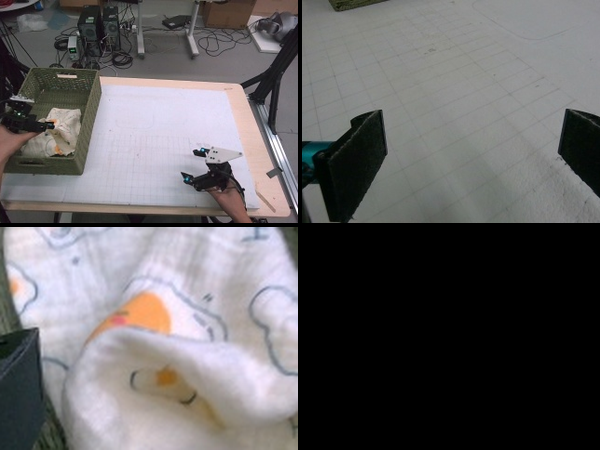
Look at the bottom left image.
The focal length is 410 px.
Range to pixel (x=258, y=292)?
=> around 17.0 centimetres
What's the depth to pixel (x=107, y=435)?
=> around 14.0 centimetres
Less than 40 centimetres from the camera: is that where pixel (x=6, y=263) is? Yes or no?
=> yes
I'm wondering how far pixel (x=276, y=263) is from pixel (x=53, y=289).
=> around 10.2 centimetres
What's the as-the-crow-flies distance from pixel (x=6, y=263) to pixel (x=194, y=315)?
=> around 9.5 centimetres
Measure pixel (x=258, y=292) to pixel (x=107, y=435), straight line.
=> around 8.6 centimetres
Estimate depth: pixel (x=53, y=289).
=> around 19.2 centimetres
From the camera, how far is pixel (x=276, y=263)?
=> around 17.4 centimetres
